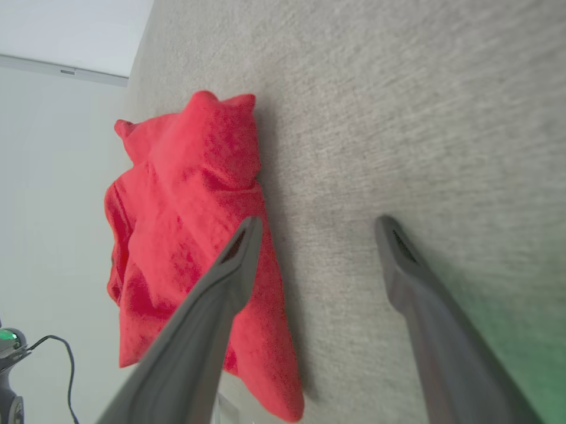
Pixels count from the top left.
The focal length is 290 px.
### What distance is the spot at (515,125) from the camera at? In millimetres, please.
~58 mm.

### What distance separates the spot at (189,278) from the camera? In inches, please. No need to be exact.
~7 in.

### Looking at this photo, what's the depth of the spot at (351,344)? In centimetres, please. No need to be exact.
~11 cm.

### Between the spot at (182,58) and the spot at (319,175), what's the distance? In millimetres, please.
~184 mm.

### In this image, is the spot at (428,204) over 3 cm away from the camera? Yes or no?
Yes.

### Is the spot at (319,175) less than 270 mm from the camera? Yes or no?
Yes.

